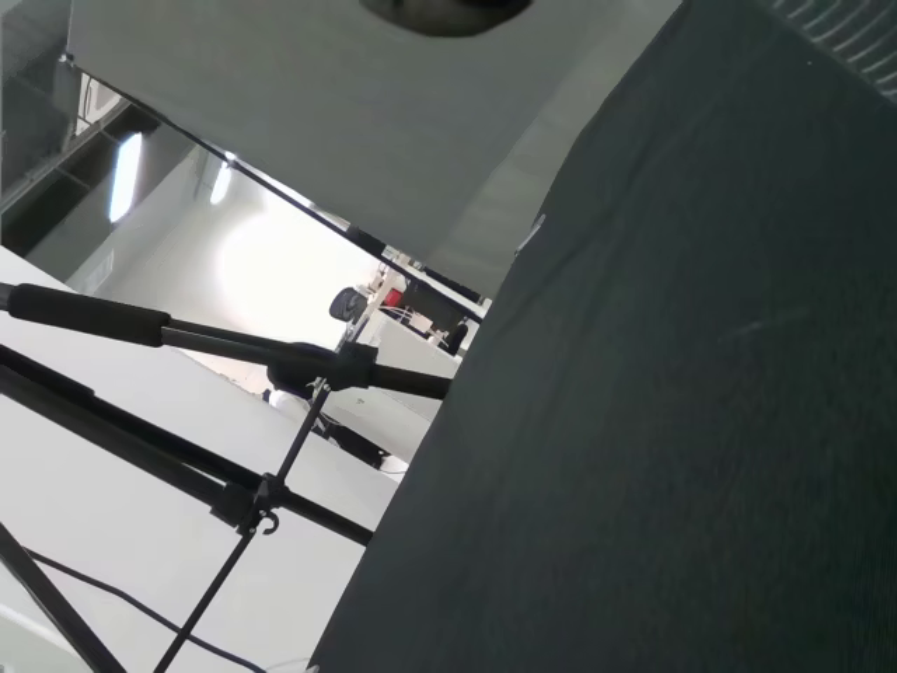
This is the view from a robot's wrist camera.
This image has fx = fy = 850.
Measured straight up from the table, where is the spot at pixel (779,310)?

0.0 inches.

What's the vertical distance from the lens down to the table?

3.7 inches.

